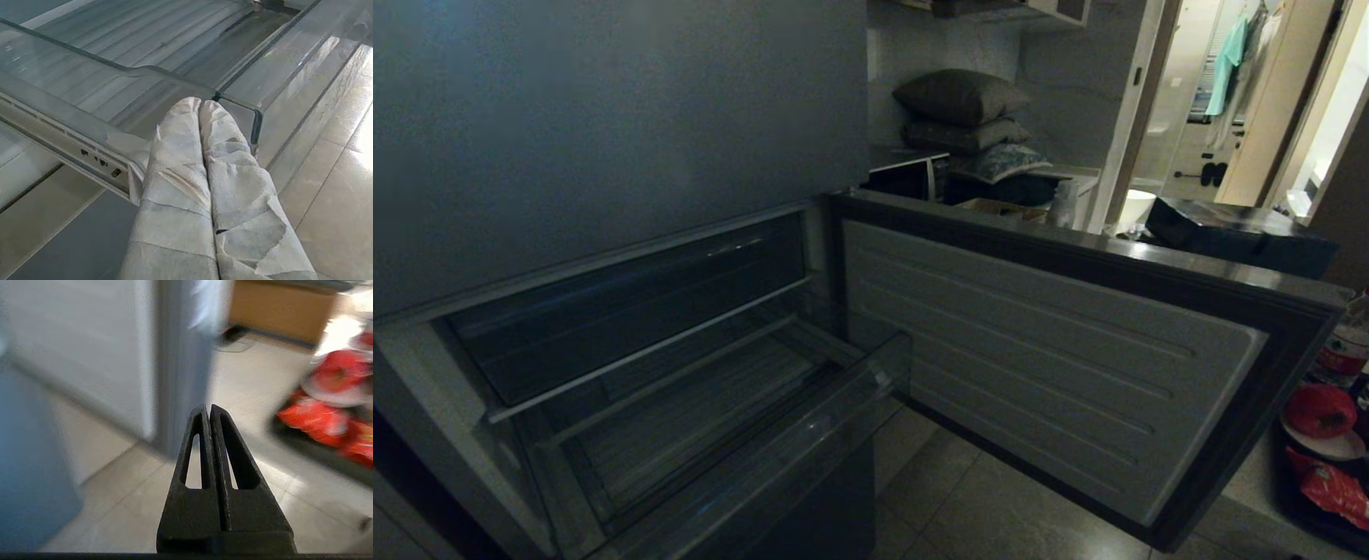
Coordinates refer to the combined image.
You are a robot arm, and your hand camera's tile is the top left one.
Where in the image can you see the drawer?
[316, 46]

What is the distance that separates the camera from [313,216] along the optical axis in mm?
1340

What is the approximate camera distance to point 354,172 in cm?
148.0

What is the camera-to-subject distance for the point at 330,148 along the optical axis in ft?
5.067

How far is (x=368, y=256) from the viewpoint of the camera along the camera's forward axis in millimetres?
1256
